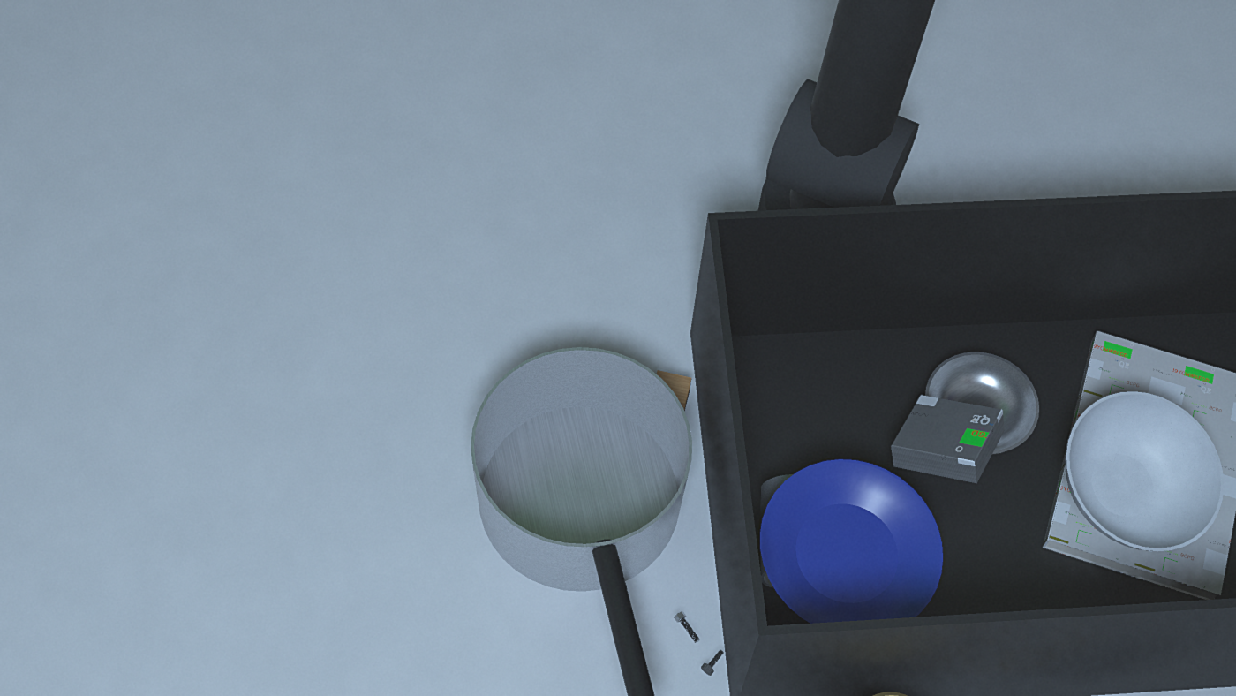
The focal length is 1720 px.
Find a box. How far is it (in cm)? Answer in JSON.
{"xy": [948, 438], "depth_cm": 160.1}
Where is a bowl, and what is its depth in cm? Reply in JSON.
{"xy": [990, 390], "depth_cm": 171.2}
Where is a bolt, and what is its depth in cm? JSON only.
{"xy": [686, 625], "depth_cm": 158.1}
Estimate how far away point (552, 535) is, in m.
1.62
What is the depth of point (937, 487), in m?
1.66
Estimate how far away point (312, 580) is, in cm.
159.7
